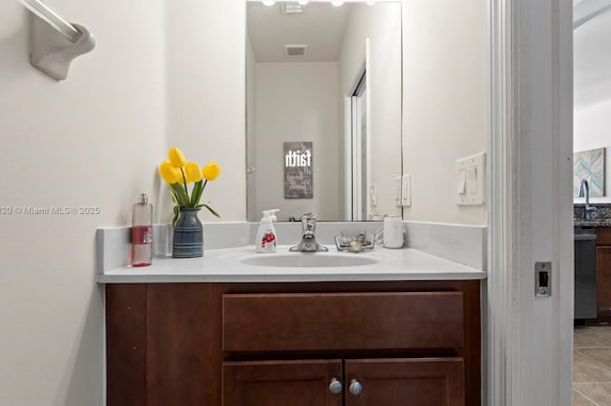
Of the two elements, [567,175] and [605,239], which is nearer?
[567,175]

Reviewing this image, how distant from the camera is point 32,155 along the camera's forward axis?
1.98 ft

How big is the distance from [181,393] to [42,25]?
804mm

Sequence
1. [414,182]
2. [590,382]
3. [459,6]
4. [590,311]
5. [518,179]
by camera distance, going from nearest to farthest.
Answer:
[518,179] → [459,6] → [414,182] → [590,382] → [590,311]

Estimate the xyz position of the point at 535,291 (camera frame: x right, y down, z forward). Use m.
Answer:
(0.49, 0.19, 0.72)

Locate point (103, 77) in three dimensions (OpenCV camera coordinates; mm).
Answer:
(-485, -302, 827)

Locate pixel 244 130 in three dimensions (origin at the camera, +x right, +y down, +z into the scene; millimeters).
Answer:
(-244, -290, 1378)

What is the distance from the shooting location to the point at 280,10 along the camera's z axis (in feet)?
4.68

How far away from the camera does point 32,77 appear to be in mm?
605

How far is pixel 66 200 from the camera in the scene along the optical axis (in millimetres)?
691

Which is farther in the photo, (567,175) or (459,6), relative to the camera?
(459,6)

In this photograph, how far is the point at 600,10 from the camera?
2.22 meters

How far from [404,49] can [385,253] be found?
0.83m

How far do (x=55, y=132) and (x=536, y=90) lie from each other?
974mm

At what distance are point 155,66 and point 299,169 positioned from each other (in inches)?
25.5

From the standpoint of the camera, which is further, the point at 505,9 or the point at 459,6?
the point at 459,6

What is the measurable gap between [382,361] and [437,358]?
0.13 m

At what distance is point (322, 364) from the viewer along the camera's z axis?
782 millimetres

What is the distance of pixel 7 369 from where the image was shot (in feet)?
1.76

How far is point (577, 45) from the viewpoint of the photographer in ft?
10.0

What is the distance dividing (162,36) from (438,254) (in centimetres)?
119

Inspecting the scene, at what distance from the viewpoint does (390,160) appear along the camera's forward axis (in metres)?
1.45

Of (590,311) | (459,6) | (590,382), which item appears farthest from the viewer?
(590,311)
